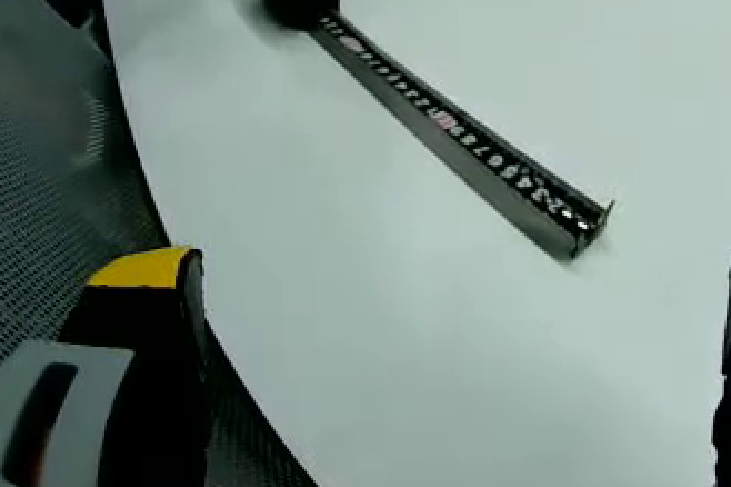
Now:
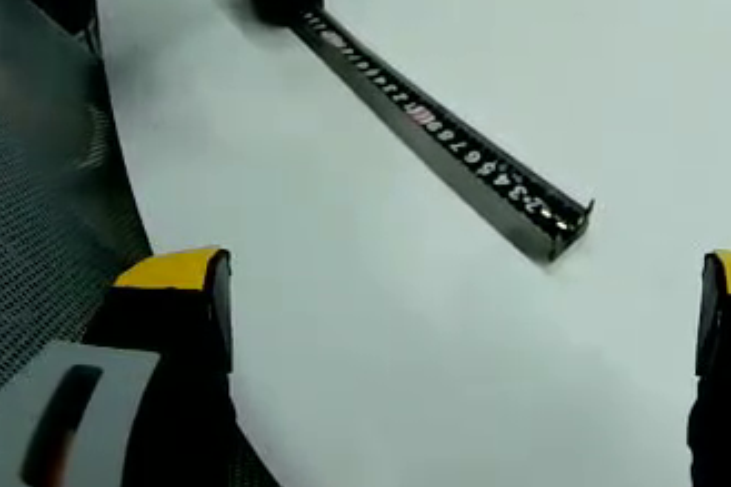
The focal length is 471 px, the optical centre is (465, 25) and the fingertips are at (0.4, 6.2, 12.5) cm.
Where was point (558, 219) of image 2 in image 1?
[579, 220]
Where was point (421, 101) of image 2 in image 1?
[442, 106]
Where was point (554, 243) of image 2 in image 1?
[577, 242]
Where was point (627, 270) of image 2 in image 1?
[646, 269]
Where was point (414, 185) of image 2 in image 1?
[433, 186]
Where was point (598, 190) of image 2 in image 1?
[615, 192]
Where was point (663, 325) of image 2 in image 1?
[680, 326]
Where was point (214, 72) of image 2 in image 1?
[229, 72]
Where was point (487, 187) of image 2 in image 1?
[511, 189]
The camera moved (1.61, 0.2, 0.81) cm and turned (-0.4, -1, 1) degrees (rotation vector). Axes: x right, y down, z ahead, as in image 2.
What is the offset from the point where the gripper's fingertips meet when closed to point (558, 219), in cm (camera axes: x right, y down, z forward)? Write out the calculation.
Match in image 1: (579, 220)
Lens distortion: too large to triangulate
Depth ≈ 18.0 cm
Right of the camera ≈ 3.8 cm
Down from the camera ≈ 8.0 cm
Offset = (right, down, depth) - fingertips = (3.8, 8.0, 18.0) - (0.4, 6.2, 12.5) = (3.4, 1.8, 5.5) cm
Would closing now pinch that exact spot? no
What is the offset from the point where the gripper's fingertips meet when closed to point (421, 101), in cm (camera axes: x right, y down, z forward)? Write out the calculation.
Match in image 1: (442, 106)
Lens distortion: small
With the camera's turn undone = (442, 106) rotated by (0.4, 1, -1) degrees = (452, 103)
Shift in x = 452 - 421 = 31 px
Pixels from centre = 452 - 465 = -13 px
Depth = (focal length × move right - pixels from centre × move ahead) / shift = (471 × 1.61 - (-13) × 0.81) / 31 = (758.31 - (-10.53)) / 31 = 768.84 / 31 = 24.8 cm
Right of the camera = (x - centre x) × depth / focal length = (421 - 465) × 24.8 / 471 = -2.3 cm
Down from the camera = (y - centre y) × depth / focal length = (101 - 25) × 24.8 / 471 = 4.0 cm
Offset = (right, down, depth) - fingertips = (-2.3, 4.0, 24.8) - (0.4, 6.2, 12.5) = (-2.7, -2.2, 12.3) cm
Would closing now pinch that exact spot? no
